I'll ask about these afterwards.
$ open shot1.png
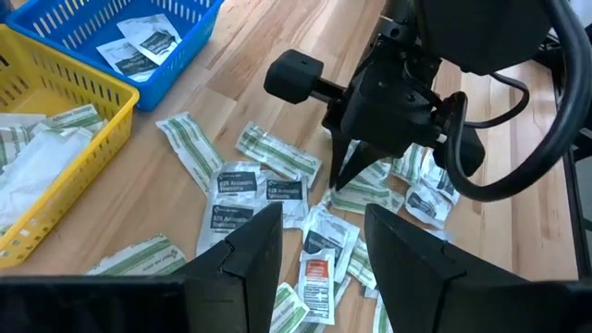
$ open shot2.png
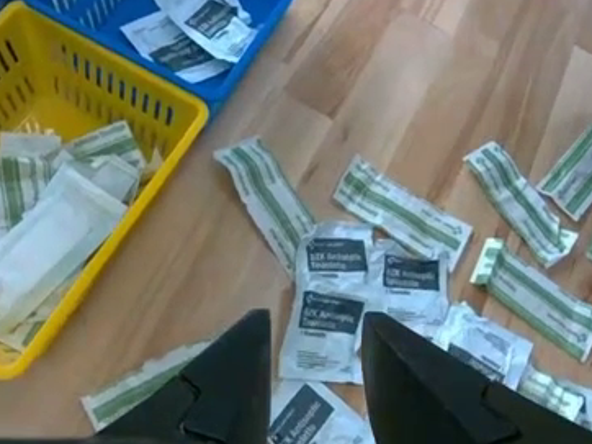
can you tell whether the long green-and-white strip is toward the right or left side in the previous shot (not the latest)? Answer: Left.
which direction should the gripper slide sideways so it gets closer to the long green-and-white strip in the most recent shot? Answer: Right.
